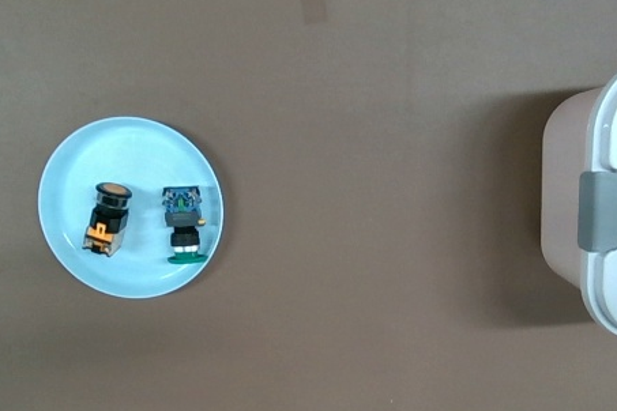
- Would turning the camera left swing it away from or toward the orange switch?
Options: toward | away from
- toward
- A case fits the smooth light blue plate near (76, 170) snugly. Would there be room to spare if the orange switch were put in it instead?
Options: no | yes
- yes
- The green-capped button near (183, 221) lands on which side, left or right, if the image is flipped top-to-bottom?
Options: right | left
- left
- If this photo were printed mirror-reversed across a two-page spread, which page would the orange switch be on, left or right?
Options: left | right
- right
